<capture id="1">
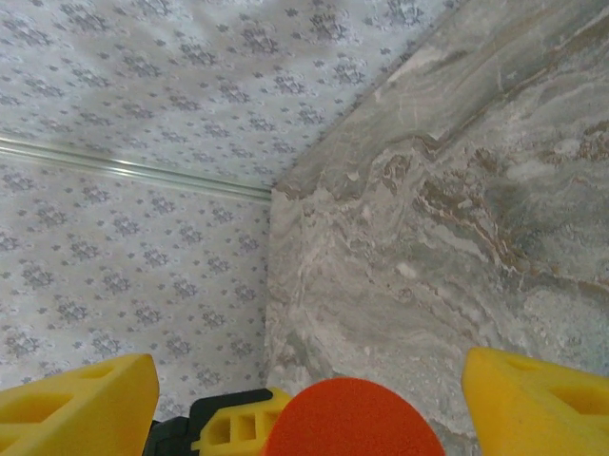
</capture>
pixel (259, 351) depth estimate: 0.80 m
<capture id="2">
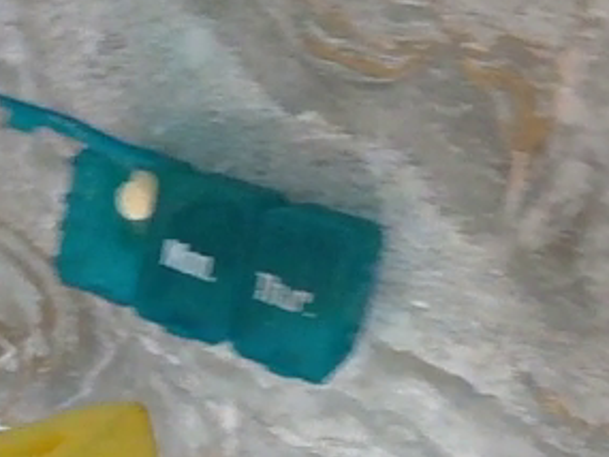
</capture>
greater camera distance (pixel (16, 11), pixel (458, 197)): pixel (16, 11)
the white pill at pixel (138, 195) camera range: 0.23 m
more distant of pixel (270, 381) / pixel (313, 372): pixel (270, 381)
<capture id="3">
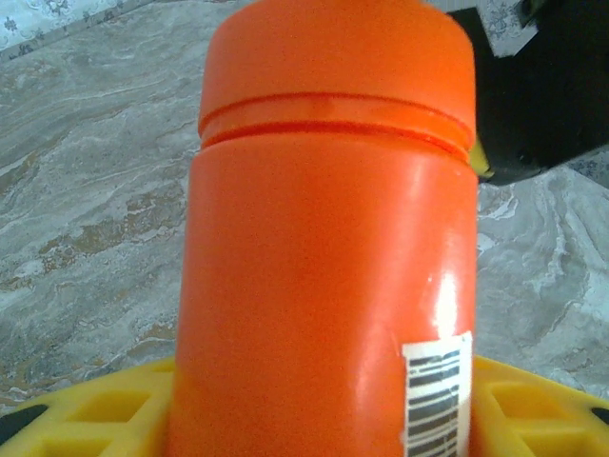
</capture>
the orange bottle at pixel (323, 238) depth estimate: 0.05 m
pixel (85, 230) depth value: 0.29 m
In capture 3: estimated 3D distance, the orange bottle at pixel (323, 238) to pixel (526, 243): 0.43 m
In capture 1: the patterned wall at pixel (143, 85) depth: 0.55 m
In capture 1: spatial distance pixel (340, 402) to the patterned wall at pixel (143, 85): 0.57 m
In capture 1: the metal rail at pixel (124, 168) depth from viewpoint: 0.77 m
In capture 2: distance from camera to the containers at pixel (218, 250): 0.22 m
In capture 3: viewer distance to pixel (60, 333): 0.25 m
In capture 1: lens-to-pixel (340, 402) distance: 0.10 m
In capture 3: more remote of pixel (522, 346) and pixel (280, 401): pixel (522, 346)
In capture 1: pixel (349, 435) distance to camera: 0.10 m
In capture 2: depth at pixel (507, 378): 0.21 m
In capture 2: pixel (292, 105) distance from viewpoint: 0.23 m
